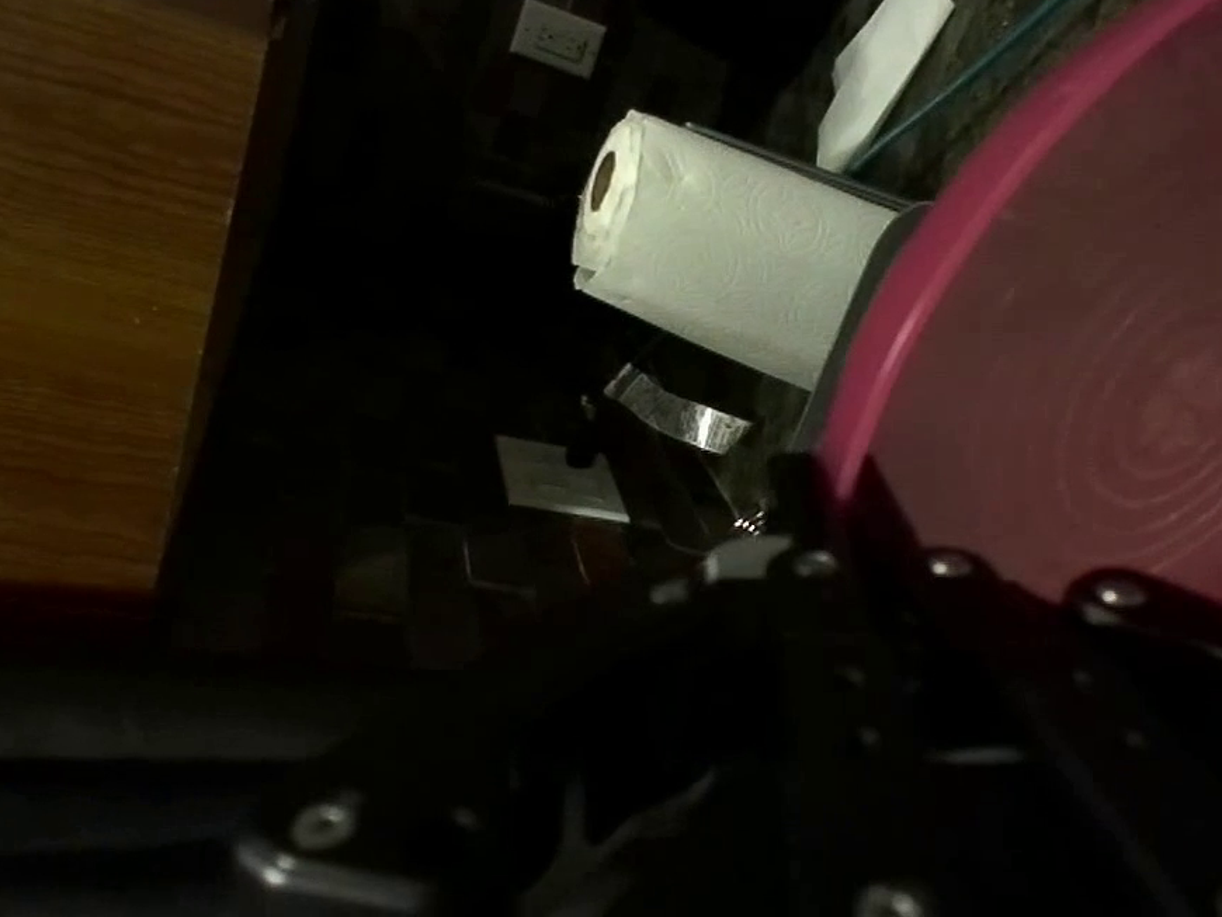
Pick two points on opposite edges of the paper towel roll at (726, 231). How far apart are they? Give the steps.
Real span ≈ 12.9 cm
Edge pixels: (684, 337), (757, 157)
Apparent span = √((757 - 684)² + (337 - 157)²) = 194 px
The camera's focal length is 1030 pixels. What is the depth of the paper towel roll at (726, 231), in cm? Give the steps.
Distance = focal length · real span / apparent span = 1030 · 12.9 / 194 = 68.5 cm
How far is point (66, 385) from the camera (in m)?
0.557
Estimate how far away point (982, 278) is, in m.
0.163
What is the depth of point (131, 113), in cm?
50.5
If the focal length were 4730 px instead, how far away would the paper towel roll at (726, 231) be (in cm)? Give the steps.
Distance = focal length · real span / apparent span = 4730 · 12.9 / 194 = 314.5 cm
